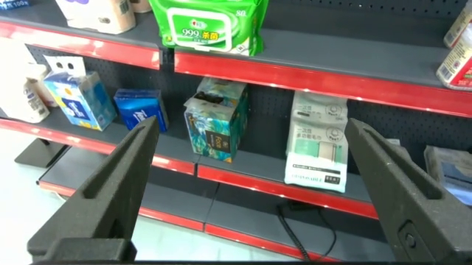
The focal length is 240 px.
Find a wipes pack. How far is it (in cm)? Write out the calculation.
Pixel: (210, 25)
Edge pixels: (158, 28), (261, 28)
Apparent span = 261 − 158 = 103 px
True span ≈ 19.0 cm
Depth = focal length × true span / apparent span = 240 × 19.0 / 103 = 44.3 cm
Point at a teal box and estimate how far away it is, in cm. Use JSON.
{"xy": [216, 121], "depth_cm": 65.3}
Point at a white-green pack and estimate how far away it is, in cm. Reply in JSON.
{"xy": [317, 147], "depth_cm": 72.7}
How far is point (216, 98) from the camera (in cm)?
68.8
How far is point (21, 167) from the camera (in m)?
1.42
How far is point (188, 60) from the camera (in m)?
0.48
